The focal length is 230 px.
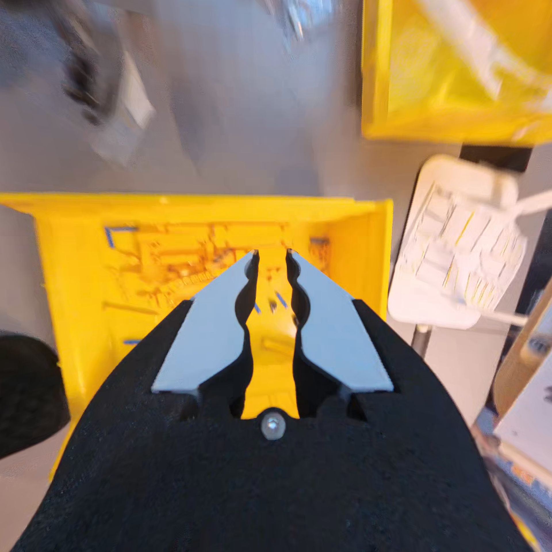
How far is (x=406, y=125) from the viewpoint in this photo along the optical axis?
23.7 cm

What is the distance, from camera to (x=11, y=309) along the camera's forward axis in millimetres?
243

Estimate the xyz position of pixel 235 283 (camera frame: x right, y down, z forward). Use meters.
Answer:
(-0.018, 0.003, 0.103)

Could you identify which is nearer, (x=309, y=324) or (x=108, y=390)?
(x=108, y=390)

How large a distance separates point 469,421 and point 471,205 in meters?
0.36

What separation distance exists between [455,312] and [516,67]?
0.28 meters

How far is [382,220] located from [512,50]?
0.34m

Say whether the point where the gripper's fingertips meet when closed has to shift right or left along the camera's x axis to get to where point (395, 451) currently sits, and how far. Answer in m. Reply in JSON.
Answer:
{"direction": "right", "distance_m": 0.024}

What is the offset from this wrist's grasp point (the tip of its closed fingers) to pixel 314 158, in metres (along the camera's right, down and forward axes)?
(0.046, -0.126, 0.125)

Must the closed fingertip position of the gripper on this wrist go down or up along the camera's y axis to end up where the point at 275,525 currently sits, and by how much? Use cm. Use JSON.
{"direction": "down", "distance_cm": 5.6}

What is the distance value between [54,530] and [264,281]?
246 millimetres

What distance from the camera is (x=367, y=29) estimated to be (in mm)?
236

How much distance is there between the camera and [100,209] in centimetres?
17.7

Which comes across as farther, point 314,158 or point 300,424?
point 314,158

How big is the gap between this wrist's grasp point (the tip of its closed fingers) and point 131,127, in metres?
0.22

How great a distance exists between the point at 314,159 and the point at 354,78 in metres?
0.10

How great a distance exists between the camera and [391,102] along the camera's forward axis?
0.28m

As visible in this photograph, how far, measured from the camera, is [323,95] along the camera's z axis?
0.27m

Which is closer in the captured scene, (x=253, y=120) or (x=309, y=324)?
(x=309, y=324)

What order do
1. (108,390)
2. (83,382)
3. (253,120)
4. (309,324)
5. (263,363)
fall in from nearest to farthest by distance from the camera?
(108,390), (309,324), (83,382), (253,120), (263,363)

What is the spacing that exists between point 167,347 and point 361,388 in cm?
5.9

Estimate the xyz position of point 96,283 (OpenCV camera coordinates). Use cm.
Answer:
(-18.5, 0.7, 23.8)

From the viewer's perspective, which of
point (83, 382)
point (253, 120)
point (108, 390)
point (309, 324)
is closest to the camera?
point (108, 390)

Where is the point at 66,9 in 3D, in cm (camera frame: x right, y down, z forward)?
(-7.2, -9.2, 7.9)

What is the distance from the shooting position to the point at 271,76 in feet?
0.84

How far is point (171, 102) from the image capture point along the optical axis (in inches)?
9.48

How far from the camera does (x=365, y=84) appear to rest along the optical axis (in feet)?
0.81
